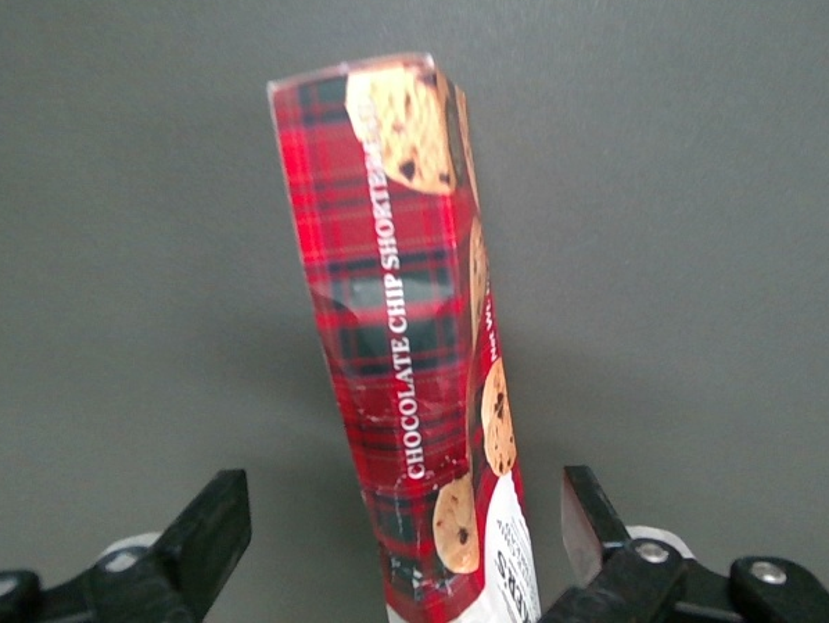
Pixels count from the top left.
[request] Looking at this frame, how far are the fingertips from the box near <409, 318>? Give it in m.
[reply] 0.066 meters
